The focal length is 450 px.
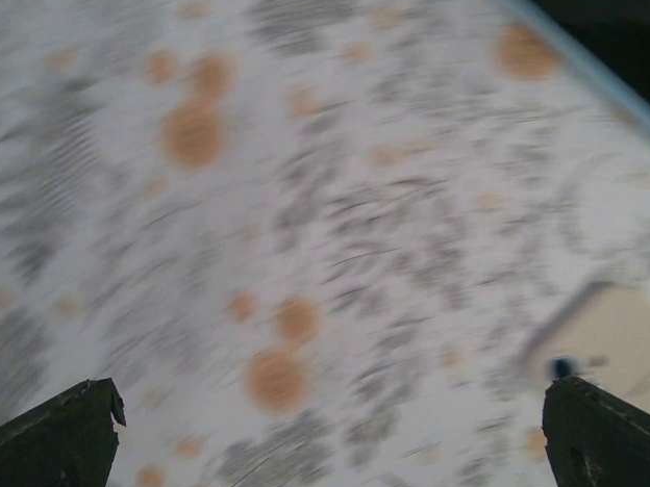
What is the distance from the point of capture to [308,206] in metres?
0.291

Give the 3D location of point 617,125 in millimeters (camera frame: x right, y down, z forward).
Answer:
(170, -69, 261)

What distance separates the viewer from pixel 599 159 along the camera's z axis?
26.2 centimetres

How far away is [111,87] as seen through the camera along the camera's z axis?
31.5 cm

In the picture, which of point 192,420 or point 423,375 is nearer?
point 423,375

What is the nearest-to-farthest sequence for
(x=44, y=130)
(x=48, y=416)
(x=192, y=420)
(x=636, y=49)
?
1. (x=48, y=416)
2. (x=636, y=49)
3. (x=192, y=420)
4. (x=44, y=130)

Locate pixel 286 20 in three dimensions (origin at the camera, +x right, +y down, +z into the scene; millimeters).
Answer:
(-25, -147, 294)

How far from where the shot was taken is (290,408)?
292 millimetres

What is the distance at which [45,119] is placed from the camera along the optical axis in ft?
1.062

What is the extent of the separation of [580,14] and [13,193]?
39.4 cm

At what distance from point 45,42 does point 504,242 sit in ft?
1.149

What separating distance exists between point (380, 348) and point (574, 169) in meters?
0.157

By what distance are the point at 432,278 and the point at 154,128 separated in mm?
212

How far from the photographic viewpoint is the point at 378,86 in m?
0.284

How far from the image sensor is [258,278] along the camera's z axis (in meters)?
0.296

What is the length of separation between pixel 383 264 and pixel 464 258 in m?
0.049

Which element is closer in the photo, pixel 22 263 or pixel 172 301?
pixel 172 301

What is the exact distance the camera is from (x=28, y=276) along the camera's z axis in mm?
325

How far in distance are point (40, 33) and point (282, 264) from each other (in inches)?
9.85

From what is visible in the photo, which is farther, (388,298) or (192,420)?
(192,420)

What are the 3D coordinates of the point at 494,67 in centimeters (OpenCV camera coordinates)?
(10.3, -10.7, 27.3)

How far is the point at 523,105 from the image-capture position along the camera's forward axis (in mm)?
270

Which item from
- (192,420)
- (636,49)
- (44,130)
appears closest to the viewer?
(636,49)
